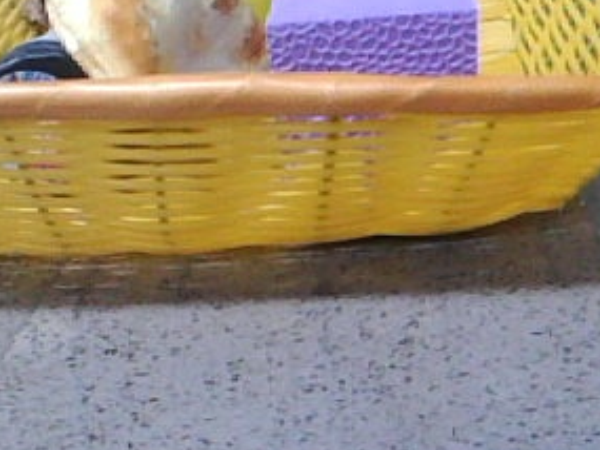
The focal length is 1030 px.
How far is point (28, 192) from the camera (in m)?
0.29
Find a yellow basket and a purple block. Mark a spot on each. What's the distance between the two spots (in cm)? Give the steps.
Yellow basket: pixel (194, 177), depth ≈ 28.1 cm
Purple block: pixel (375, 22), depth ≈ 29.0 cm
Gap in the image plane ≈ 6.7 cm
Depth gap = 29.0 - 28.1 = 0.9 cm
Distance = √(gap in the image plane² + depth gap²) = √(6.7² + 0.9²) = 6.8 cm
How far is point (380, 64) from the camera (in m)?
0.29
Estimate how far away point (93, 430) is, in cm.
25.0
